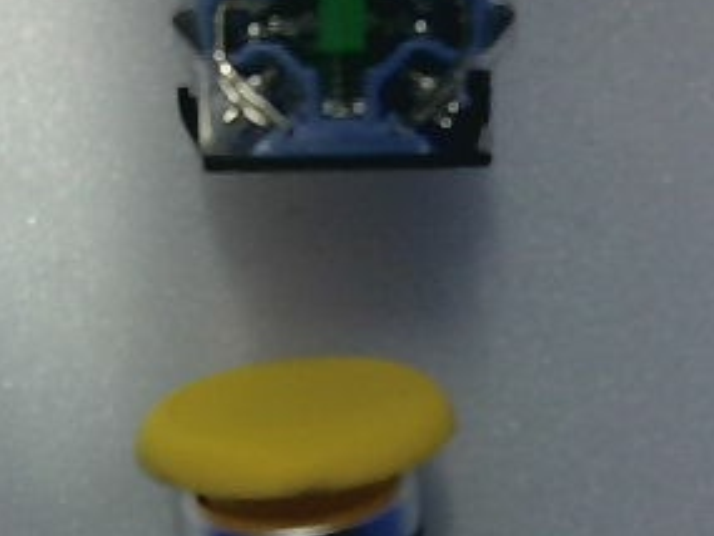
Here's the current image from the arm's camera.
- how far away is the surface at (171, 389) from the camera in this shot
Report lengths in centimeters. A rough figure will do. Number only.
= 16
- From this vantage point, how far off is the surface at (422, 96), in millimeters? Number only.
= 132
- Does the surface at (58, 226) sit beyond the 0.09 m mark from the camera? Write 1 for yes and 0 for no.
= 1
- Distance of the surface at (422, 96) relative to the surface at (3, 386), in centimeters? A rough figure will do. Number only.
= 7
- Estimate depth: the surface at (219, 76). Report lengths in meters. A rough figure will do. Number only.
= 0.13
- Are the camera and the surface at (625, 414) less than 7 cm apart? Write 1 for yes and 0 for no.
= 0
